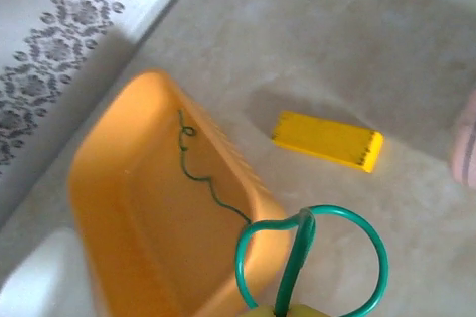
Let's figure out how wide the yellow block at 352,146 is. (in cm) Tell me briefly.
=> About 3.0 centimeters across.
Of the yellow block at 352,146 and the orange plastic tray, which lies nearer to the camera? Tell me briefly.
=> I'd say the yellow block.
